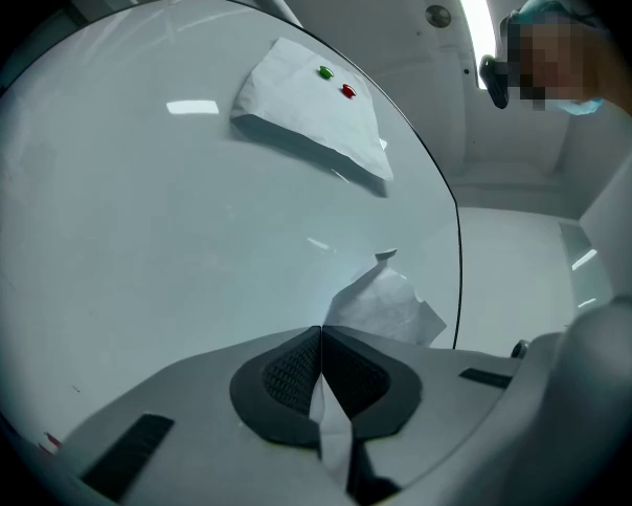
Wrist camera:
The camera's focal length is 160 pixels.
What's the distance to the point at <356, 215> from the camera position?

From the viewpoint of this photo, the point at <356, 215> is 0.158 m away.

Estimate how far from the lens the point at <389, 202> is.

Looking through the camera, the point at <389, 202> is about 0.198 m away.

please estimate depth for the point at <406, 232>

The depth at the point at <406, 232> is 0.213 m.

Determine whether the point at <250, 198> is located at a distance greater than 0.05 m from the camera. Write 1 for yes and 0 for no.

1

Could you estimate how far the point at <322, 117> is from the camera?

From the lens, the point at <322, 117> is about 0.144 m away.

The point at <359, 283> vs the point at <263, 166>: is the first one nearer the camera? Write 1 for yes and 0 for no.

0

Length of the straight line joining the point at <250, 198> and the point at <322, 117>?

The straight-line distance between the point at <250, 198> and the point at <322, 117> is 0.131 m.

